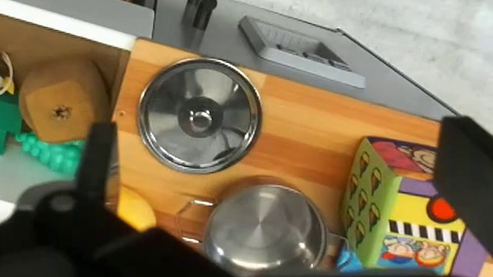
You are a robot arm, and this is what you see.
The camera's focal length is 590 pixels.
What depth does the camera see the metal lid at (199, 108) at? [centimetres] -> The range from the camera to the metal lid at (199, 108) is 46.1 centimetres.
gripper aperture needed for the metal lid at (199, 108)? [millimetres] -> Side to side, the width of the metal lid at (199, 108) is about 96 millimetres.
